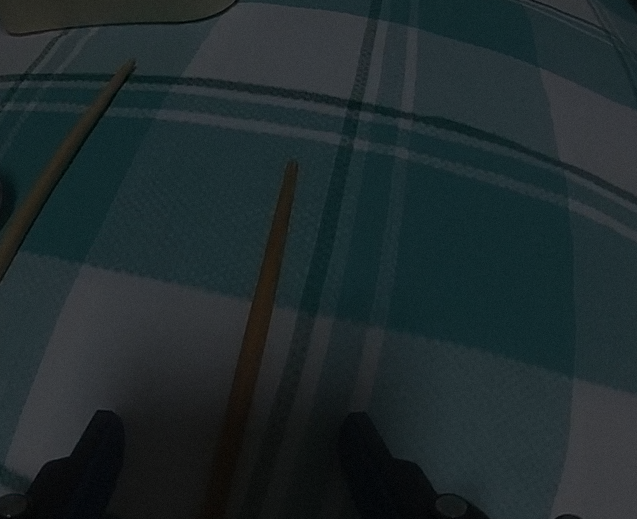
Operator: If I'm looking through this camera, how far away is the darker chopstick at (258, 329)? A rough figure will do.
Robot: The darker chopstick at (258, 329) appears at a camera distance of 133 mm.
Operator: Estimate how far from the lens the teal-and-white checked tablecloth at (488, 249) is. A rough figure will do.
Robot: Relative to the camera, the teal-and-white checked tablecloth at (488, 249) sits at a depth of 153 mm.
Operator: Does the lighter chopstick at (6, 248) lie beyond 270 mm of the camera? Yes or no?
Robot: no
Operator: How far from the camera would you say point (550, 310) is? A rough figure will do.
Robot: In this image, the depth of point (550, 310) is roughly 145 mm.
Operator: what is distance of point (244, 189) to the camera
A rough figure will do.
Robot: Point (244, 189) is at a depth of 156 mm.
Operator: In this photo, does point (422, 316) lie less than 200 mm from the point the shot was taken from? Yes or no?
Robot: yes
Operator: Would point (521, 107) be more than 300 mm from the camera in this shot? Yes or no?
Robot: no
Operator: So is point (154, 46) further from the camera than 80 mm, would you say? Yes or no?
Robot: yes
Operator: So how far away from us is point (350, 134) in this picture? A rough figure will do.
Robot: In camera coordinates, point (350, 134) has a depth of 173 mm.
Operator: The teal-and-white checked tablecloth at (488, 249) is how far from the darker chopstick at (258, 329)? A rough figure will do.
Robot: The direct distance between the darker chopstick at (258, 329) and the teal-and-white checked tablecloth at (488, 249) works out to 87 mm.
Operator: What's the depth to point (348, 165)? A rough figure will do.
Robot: In camera coordinates, point (348, 165) has a depth of 165 mm.
